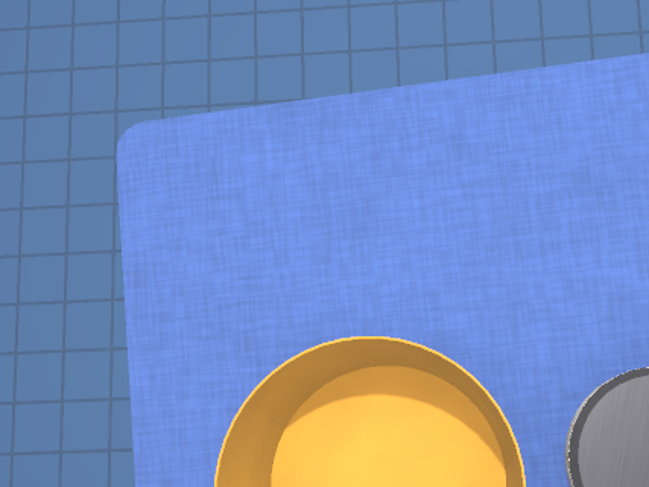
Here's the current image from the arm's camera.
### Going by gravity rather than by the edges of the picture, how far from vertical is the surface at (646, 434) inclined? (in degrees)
90

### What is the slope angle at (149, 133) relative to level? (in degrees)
0

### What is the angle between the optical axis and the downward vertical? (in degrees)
13

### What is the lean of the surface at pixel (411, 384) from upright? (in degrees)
90

